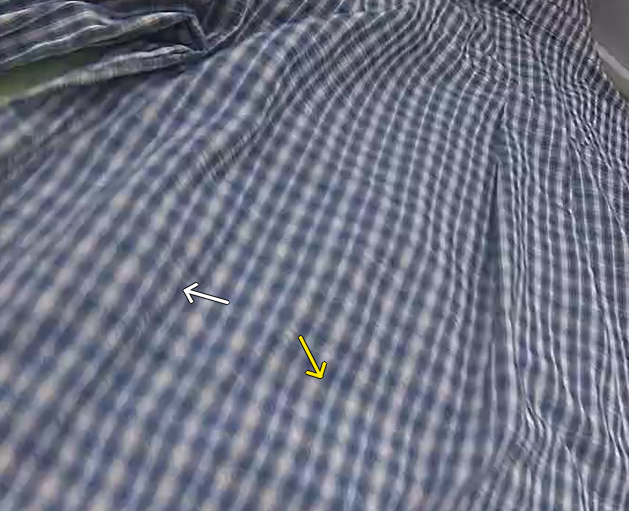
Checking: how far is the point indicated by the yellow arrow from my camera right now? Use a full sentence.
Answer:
The point indicated by the yellow arrow is at a depth of 261 mm.
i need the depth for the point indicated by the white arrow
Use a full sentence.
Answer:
In camera coordinates, the point indicated by the white arrow has a depth of 262 mm.
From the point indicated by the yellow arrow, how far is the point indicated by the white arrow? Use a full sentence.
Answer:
The point indicated by the white arrow lies at a distance from the point indicated by the yellow arrow of about 61 mm.
